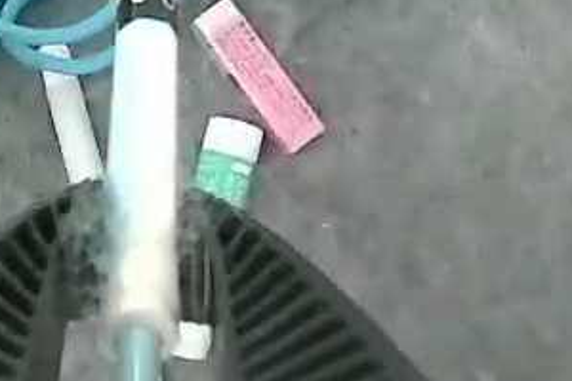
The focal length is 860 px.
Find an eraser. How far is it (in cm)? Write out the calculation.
Pixel: (260, 75)
Opposite edges: (208, 10), (309, 141)
Size in pixels = sqrt((309 - 208)**2 + (141 - 10)**2) = 165 px
True size ~ 6.0 cm
Depth = focal length * true size / size in pixels = 860 * 6.0 / 165 = 31.3 cm
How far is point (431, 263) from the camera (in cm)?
31.6
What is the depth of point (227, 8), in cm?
30.9
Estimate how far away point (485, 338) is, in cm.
31.4
